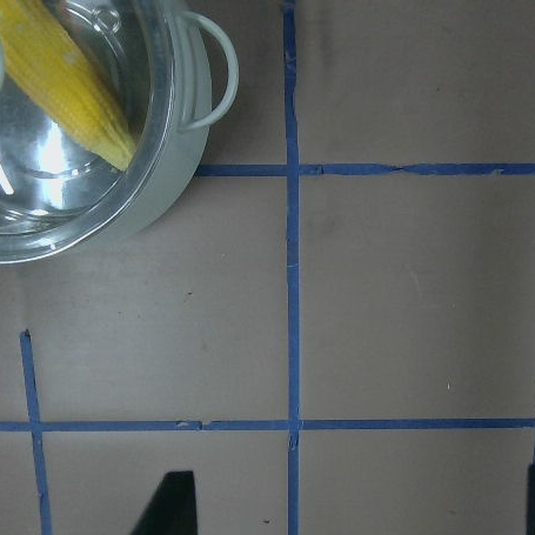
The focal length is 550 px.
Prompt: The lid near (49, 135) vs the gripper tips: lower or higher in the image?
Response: higher

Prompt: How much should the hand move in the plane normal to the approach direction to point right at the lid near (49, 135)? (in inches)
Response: 8.7 in left and 5.6 in up

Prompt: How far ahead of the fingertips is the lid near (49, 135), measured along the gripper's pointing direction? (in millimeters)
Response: 282 mm

